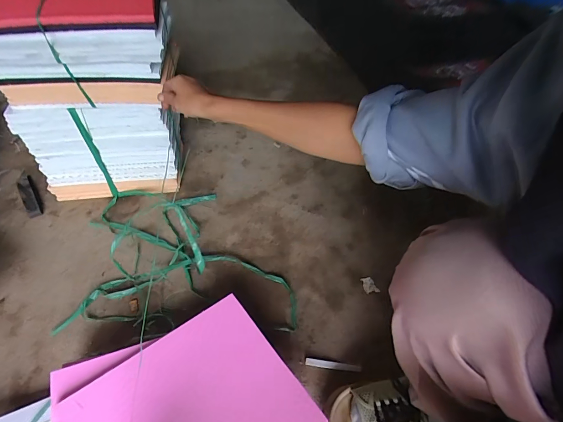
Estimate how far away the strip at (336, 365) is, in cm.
55.2
